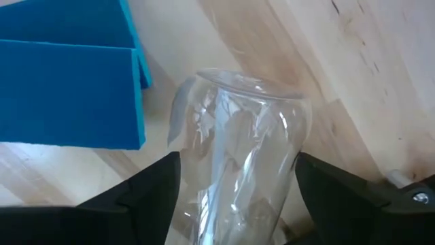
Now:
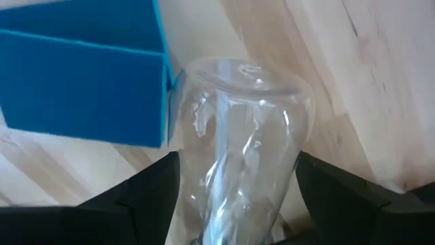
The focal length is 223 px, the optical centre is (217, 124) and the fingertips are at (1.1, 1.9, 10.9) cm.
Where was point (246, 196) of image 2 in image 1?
[244, 202]
